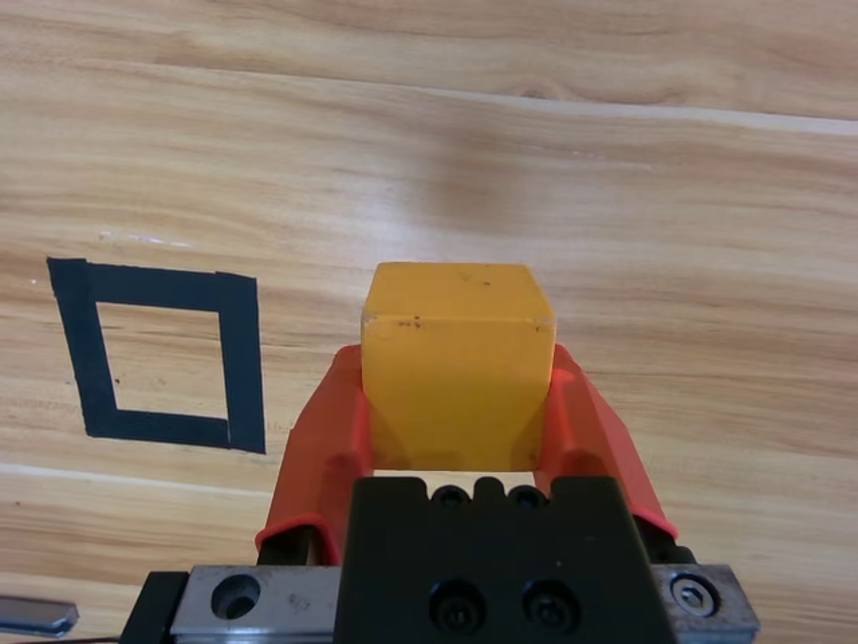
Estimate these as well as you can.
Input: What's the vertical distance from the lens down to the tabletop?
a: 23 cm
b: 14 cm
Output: a
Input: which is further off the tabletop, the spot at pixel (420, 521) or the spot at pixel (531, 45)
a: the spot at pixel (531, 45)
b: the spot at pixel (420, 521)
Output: b
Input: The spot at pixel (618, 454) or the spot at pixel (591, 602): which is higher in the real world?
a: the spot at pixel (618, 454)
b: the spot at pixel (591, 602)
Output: b
